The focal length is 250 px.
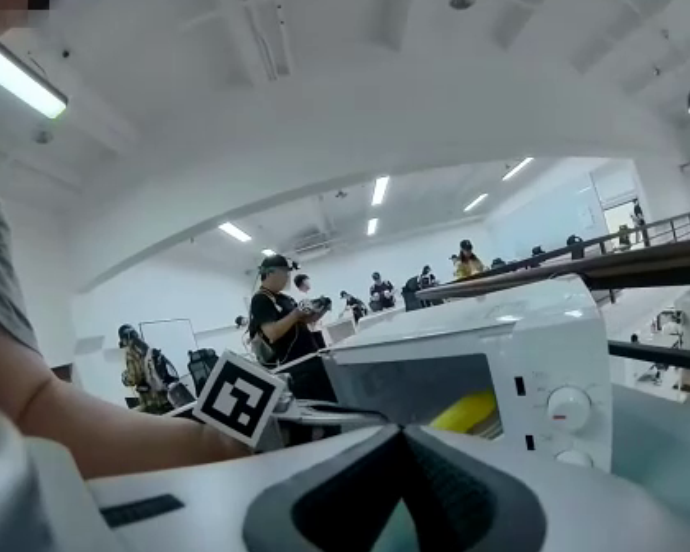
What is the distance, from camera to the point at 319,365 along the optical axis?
0.43m

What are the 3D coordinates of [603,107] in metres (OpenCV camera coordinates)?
(3.475, -2.630, 2.010)

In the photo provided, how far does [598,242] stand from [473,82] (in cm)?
232.4

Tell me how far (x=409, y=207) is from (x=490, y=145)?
280.7 centimetres

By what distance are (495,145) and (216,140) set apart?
101.81 inches

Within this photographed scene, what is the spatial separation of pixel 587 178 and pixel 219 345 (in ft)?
25.06

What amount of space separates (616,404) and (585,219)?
5.35m

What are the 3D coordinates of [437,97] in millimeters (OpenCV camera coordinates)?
(797, -1754, 2039)

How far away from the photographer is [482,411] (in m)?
0.32

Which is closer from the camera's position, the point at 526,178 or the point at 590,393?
the point at 590,393

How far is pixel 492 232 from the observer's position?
4786 mm

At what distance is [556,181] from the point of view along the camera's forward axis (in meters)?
3.75

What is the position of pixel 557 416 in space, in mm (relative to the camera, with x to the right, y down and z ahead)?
(176, 120, 141)

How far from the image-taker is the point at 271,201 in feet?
6.88

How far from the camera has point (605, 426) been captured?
11.4 centimetres

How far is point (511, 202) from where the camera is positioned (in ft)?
14.98

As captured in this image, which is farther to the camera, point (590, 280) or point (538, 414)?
point (590, 280)

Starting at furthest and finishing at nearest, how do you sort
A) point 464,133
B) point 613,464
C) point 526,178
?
point 526,178 → point 464,133 → point 613,464

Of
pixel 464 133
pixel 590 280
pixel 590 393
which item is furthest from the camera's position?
pixel 464 133

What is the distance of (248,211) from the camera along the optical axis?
213.6cm

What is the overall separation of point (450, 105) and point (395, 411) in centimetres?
265.4

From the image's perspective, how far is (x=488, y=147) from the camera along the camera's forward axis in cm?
202.9
